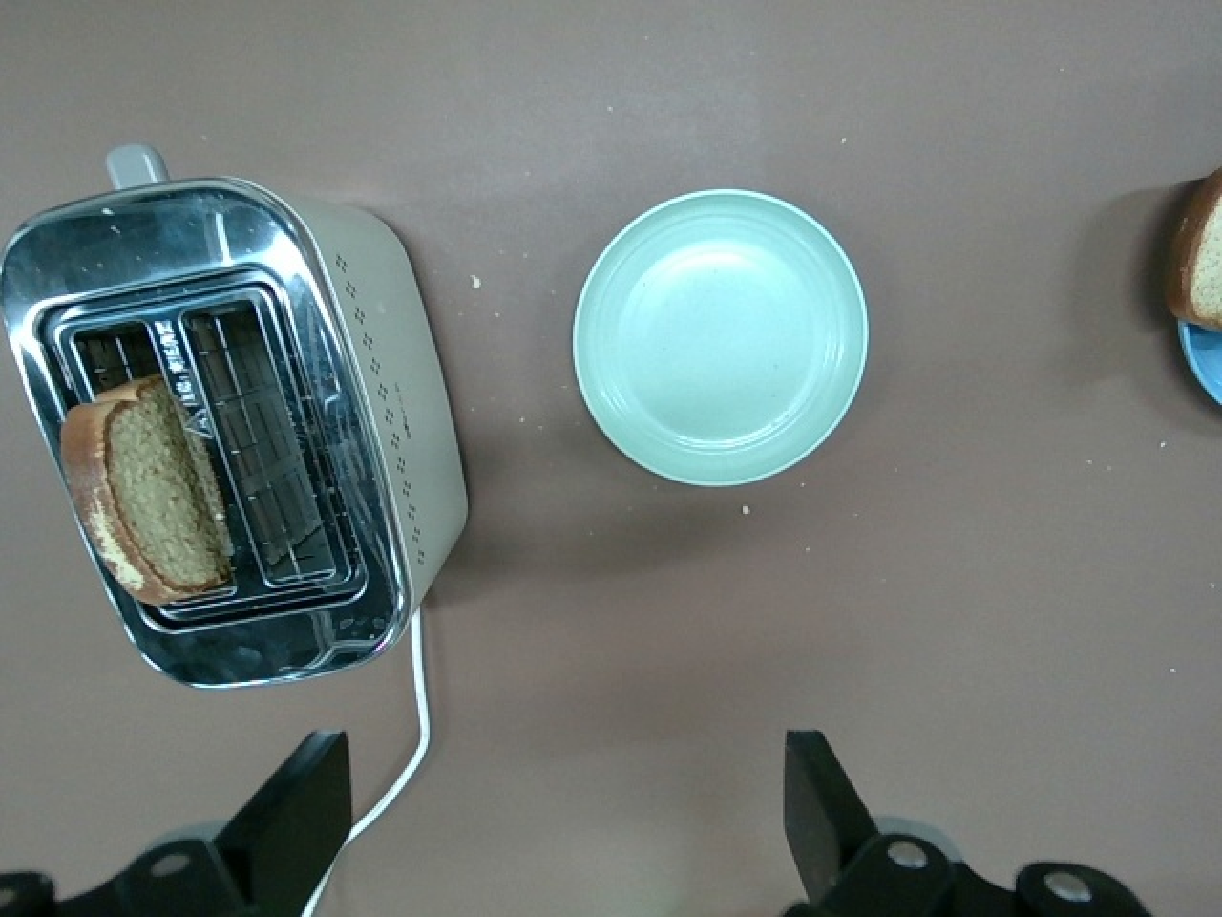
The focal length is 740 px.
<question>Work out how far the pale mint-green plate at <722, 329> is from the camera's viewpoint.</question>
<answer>That's 51.6 cm.</answer>
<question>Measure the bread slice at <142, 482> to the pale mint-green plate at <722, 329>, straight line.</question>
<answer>They're about 35.7 cm apart.</answer>
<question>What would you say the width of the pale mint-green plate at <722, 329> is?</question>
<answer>19.9 cm or so.</answer>
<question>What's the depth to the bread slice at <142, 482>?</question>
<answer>It's roughly 33.7 cm from the lens.</answer>
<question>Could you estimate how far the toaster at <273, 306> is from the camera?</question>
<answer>I'd estimate 33.7 cm.</answer>
